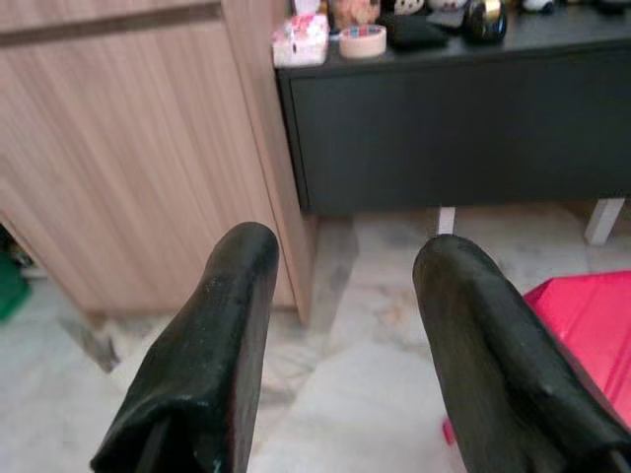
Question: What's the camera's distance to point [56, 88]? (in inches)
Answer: 23.9 in

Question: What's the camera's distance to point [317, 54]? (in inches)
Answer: 28.6 in

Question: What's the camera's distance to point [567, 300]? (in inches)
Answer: 17.3 in

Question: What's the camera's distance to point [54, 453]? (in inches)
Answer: 33.0 in

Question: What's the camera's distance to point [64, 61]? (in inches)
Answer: 22.7 in

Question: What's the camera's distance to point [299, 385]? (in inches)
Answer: 34.8 in

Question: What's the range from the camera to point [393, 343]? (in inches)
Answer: 36.8 in

